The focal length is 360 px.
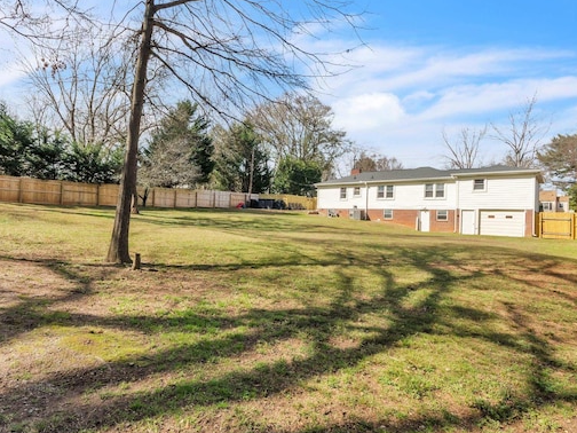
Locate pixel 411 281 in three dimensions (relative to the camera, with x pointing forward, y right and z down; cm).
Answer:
(718, 240, 126)

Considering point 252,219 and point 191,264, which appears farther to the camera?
point 252,219

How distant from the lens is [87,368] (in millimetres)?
2921

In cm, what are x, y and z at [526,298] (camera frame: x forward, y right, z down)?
(624, 397, 137)

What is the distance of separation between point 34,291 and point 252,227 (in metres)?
14.5

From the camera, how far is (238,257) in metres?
8.40

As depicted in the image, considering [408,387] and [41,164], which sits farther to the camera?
[41,164]

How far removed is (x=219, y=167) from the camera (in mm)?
43097

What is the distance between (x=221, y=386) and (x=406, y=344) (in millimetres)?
2256

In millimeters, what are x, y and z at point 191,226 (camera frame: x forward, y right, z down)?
(16637, -4577, 452)

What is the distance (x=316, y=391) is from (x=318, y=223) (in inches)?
894

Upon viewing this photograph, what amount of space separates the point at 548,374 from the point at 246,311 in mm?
3315

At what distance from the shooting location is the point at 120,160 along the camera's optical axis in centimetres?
2614

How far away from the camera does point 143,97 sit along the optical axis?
281 inches

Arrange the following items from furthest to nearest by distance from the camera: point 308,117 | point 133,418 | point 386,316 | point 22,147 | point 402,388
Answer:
point 22,147
point 308,117
point 386,316
point 402,388
point 133,418

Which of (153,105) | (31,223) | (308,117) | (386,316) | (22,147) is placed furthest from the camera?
(22,147)

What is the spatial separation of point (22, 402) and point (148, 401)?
0.83 metres

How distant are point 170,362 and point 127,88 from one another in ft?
26.2

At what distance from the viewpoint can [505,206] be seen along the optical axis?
81.0ft

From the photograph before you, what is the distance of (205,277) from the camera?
6.34 meters

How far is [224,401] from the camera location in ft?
8.67

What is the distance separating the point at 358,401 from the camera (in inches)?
112

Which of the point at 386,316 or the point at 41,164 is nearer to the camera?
the point at 386,316
